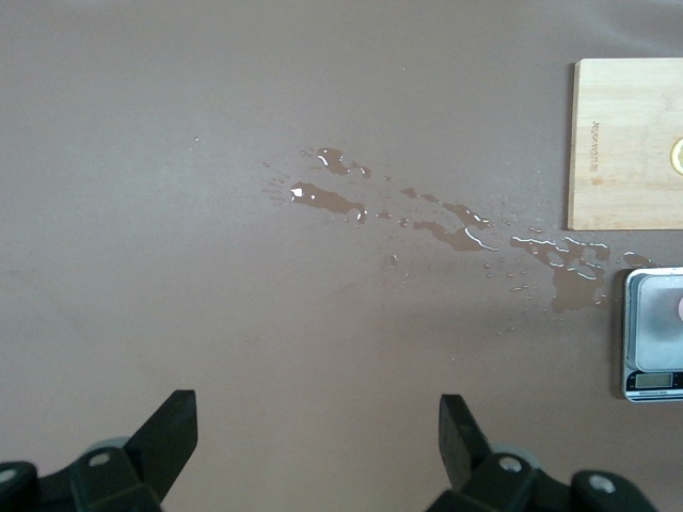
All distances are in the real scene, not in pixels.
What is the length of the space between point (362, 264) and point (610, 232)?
0.375m

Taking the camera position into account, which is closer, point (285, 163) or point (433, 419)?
point (285, 163)

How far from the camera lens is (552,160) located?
60.2cm

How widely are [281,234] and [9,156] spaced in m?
0.414

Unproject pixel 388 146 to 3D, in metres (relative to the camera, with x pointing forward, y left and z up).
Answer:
(0.601, -0.064, 0.166)

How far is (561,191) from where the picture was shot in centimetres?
60.7

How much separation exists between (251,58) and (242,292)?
1.117 feet

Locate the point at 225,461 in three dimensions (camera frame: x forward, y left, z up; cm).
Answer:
(65.1, 18.9, -31.8)

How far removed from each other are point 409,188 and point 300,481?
0.489 meters

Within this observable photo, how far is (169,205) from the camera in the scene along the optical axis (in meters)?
0.610

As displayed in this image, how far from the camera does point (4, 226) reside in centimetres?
61.2

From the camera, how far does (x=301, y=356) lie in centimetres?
63.4

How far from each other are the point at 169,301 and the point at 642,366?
2.319 ft

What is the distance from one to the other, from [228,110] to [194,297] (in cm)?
28.0

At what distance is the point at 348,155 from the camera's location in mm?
602

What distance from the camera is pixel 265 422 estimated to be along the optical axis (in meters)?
0.645

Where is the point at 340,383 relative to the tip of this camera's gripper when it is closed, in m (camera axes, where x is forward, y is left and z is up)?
(0.474, -0.004, -0.128)

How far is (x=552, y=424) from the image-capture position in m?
0.644

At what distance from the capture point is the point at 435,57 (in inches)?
23.14

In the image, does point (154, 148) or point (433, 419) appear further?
point (433, 419)

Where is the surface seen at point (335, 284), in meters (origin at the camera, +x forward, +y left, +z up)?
(0.622, 0.014, -0.036)

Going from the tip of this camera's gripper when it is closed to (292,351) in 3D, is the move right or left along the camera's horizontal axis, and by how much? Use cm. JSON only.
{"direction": "left", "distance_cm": 6.9}

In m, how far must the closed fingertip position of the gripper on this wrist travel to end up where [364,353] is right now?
0.477

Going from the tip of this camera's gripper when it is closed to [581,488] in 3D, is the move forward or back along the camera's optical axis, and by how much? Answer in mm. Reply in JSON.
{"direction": "back", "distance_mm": 70}

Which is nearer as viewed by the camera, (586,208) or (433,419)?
(586,208)
